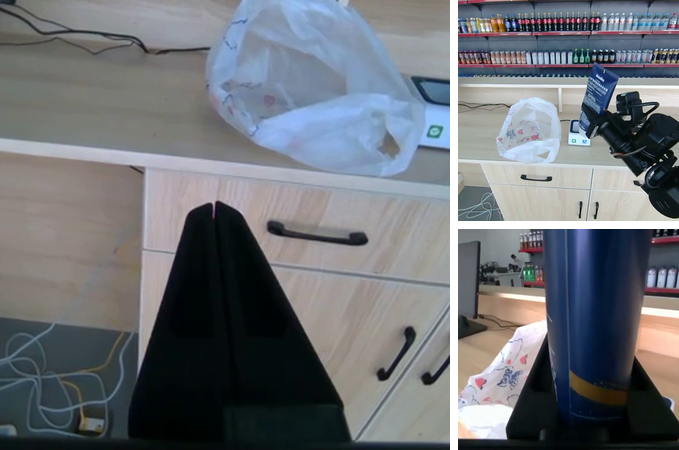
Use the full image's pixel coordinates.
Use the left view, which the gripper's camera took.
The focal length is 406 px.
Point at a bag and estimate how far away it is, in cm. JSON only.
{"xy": [310, 81], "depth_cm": 66.7}
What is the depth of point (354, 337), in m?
0.675
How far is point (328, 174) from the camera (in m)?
0.492
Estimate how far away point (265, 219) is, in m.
0.557
